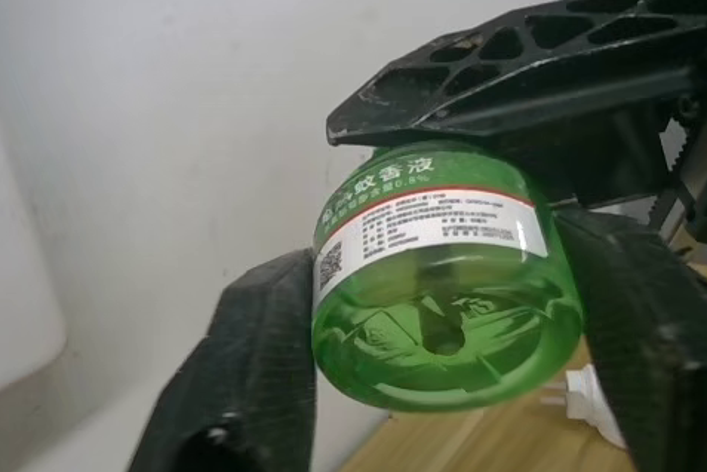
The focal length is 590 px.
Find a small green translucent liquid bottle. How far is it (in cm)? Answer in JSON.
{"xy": [445, 302], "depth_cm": 8.5}
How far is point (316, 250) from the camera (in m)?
0.097
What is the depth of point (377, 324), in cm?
8.7
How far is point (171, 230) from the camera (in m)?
0.240
